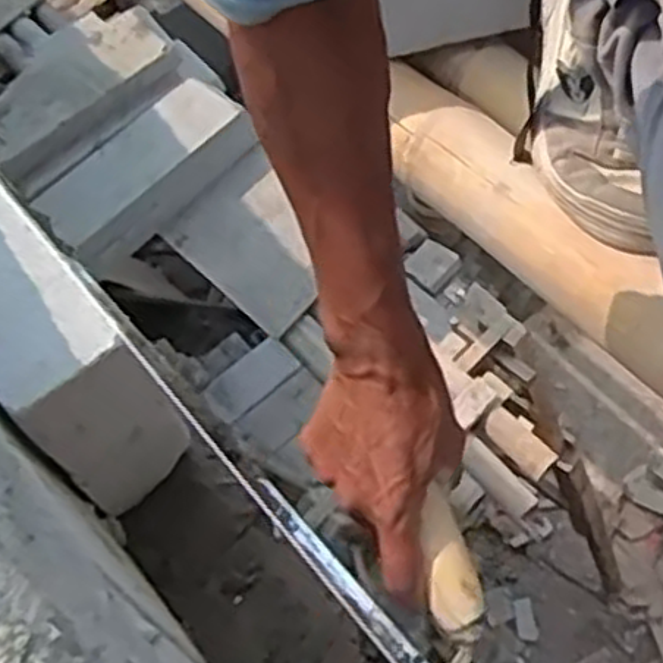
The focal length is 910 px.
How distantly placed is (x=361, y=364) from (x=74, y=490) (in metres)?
0.239

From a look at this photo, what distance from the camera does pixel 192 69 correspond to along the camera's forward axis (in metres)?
2.485

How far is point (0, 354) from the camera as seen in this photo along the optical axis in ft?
1.839

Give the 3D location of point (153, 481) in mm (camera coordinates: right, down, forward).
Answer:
(-123, 101, 713)

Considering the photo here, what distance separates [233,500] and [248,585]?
0.195 feet

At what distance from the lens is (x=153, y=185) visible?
237.1cm

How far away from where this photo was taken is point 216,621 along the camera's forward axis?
2.225ft

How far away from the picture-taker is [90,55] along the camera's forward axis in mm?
2489

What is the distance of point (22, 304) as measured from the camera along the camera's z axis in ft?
1.897

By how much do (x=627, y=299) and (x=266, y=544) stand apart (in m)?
0.309

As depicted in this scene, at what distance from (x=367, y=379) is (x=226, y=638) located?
0.811ft

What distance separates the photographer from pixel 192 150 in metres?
2.417

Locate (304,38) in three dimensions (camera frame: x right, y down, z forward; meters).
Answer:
(-0.013, -0.135, 0.410)

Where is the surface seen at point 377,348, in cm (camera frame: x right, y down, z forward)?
(2.6, 0.7, 49.8)

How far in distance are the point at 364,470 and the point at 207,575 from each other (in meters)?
0.213

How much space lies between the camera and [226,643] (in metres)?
0.667

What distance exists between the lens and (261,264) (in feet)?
7.943
